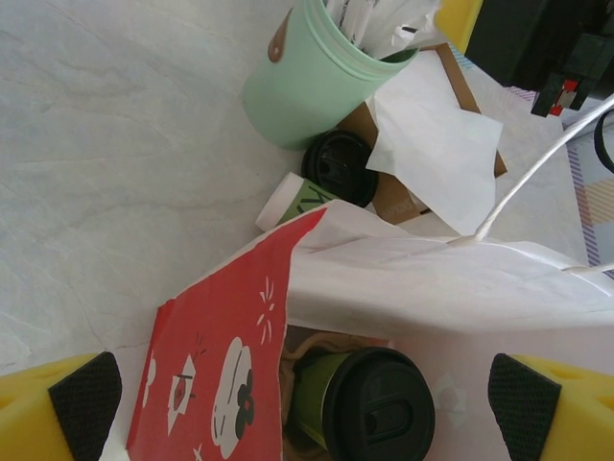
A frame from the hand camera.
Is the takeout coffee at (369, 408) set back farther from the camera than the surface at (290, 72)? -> No.
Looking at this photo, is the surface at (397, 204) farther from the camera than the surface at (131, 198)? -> Yes.
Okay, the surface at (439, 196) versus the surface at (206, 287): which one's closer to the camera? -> The surface at (206, 287).
